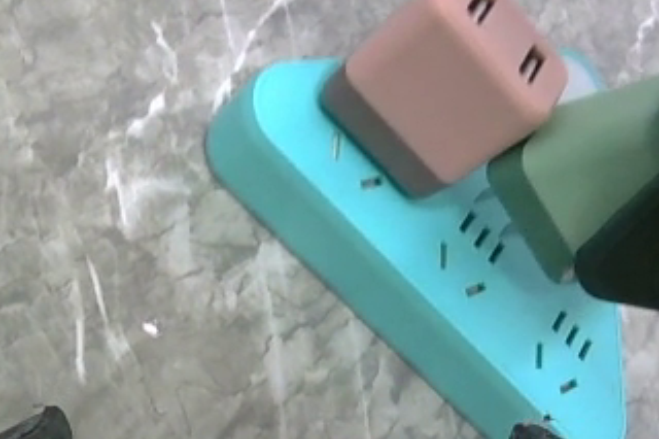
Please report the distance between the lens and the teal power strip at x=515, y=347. 22.7cm
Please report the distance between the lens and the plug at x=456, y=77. 18.4cm
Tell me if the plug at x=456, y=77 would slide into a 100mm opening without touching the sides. yes
